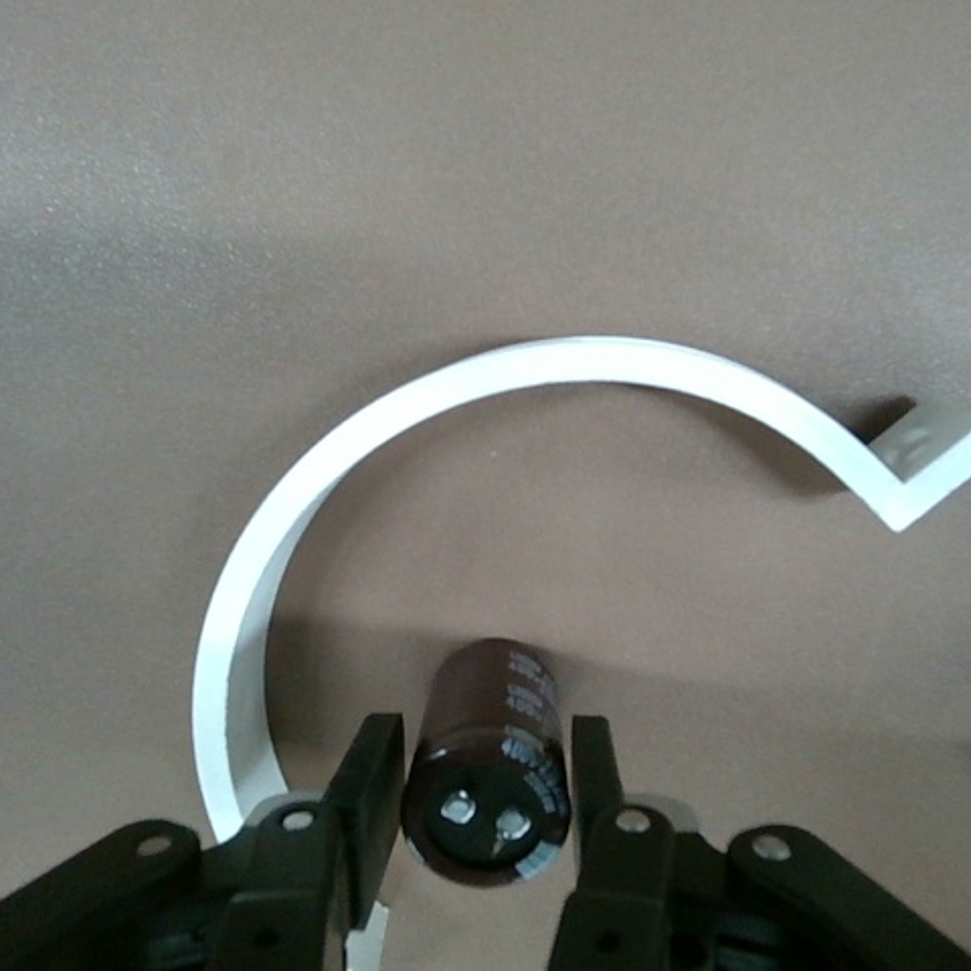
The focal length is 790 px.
With a gradient filter shading the lower part of the frame, which of the curved white strip or the capacitor receives heavier shading?

the capacitor

With pixel x growing to the right, is the x of the capacitor minus the x of the curved white strip positive or negative?

negative

Ranking the objects by how close they appear to the image's bottom edge, closest first, does the capacitor rank above the curved white strip?

yes

Which is nearer the left edge of the frame, the capacitor or the curved white strip?

the capacitor

